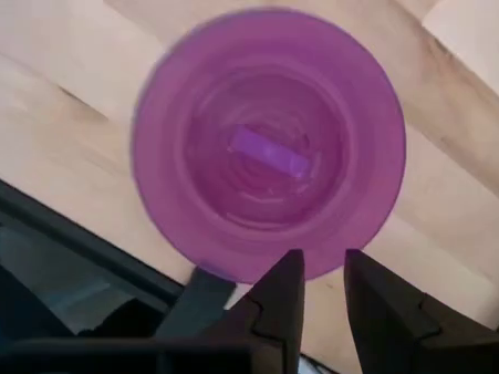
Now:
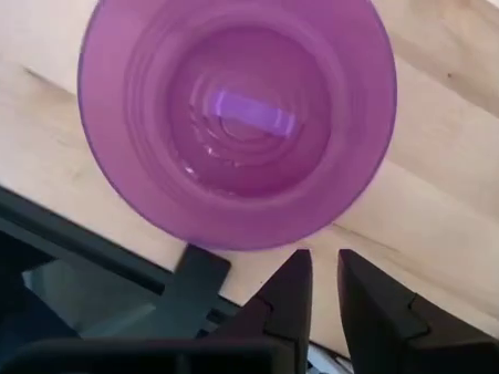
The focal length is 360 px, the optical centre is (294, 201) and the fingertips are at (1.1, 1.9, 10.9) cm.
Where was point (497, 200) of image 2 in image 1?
[463, 245]
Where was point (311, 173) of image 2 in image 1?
[315, 211]
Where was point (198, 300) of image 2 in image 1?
[204, 312]
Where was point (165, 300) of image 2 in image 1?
[174, 311]
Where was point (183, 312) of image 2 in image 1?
[189, 322]
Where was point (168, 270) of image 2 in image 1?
[181, 284]
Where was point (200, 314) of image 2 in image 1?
[204, 325]
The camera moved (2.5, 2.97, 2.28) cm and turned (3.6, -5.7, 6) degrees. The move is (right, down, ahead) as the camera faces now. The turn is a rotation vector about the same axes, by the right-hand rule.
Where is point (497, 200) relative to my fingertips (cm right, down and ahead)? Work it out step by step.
In image 1: (463, 245)
Lens distortion: small
With the camera's turn undone = (463, 245) rotated by (-3.6, 5.7, -6) degrees = (516, 250)
Parallax in y = 250 − 200 = 50 px
Pixels from centre = 250 − 201 = 49 px
Depth = (focal length × move down − pixels from centre × move ahead) / parallax = (360 × 2.97 − 49 × 2.28) / 50 = (1069.2 − 111.72) / 50 = 957.48 / 50 = 19.1 cm
Right of the camera = (x − centre x) × depth / focal length = (497 − 294) × 19.1 / 360 = 10.8 cm
Down from the camera = (y − centre y) × depth / focal length = (200 − 201) × 19.1 / 360 = -0.1 cm
From the fingertips = (right, down, depth) − fingertips = (10.8, -0.1, 19.1) − (1.1, 1.9, 10.9) = (9.7, -2.0, 8.2) cm
Would closing now pinch that exact spot? no
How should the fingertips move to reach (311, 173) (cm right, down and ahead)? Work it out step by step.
In image 1: (315, 211)
Lens distortion: small
With the camera's turn undone = (315, 211) rotated by (-3.6, 5.7, -6) degrees = (353, 230)
Parallax in y = 230 − 173 = 57 px
Pixels from centre = 230 − 201 = 29 px
Depth = (focal length × move down − pixels from centre × move ahead) / parallax = (360 × 2.97 − 29 × 2.28) / 57 = (1069.2 − 66.12) / 57 = 1003.08 / 57 = 17.6 cm
Right of the camera = (x − centre x) × depth / focal length = (311 − 294) × 17.6 / 360 = 0.8 cm
Down from the camera = (y − centre y) × depth / focal length = (173 − 201) × 17.6 / 360 = -1.4 cm
From the fingertips = (right, down, depth) − fingertips = (0.8, -1.4, 17.6) − (1.1, 1.9, 10.9) = (-0.3, -3.3, 6.7) cm
Would closing now pinch that exact spot? no
